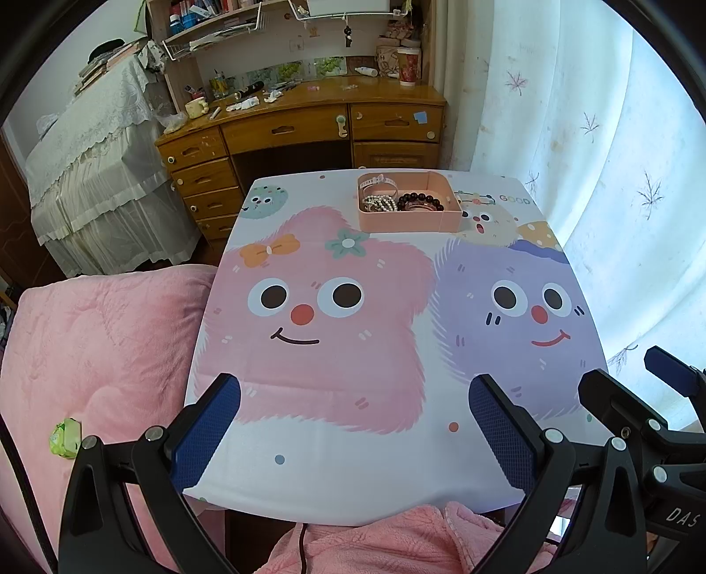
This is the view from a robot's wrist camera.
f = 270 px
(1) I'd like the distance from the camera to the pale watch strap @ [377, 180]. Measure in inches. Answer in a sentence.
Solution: From the lens, the pale watch strap @ [377, 180] is about 18.1 in away.
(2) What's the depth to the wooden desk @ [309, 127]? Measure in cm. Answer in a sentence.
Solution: The wooden desk @ [309, 127] lies at roughly 84.2 cm from the camera.
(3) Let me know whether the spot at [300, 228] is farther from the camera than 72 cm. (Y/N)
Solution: N.
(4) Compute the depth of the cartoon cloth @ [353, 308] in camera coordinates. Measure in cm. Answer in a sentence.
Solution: The cartoon cloth @ [353, 308] sits 38.7 cm from the camera.
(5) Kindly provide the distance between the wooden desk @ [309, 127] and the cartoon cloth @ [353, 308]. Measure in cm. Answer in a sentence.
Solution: As the crow flies, the wooden desk @ [309, 127] to the cartoon cloth @ [353, 308] is 80.1 cm.
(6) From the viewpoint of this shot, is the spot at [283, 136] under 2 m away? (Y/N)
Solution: Y.
